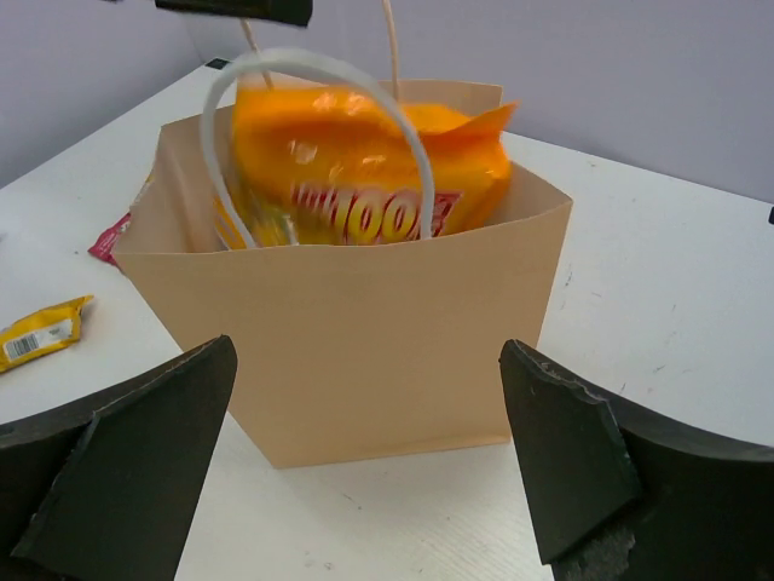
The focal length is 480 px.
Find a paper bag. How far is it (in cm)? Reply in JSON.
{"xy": [369, 345], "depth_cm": 27.4}
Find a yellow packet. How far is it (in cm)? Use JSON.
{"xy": [50, 329], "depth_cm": 52.3}
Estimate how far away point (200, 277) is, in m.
0.219
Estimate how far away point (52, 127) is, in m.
0.806
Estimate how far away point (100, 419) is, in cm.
8.2
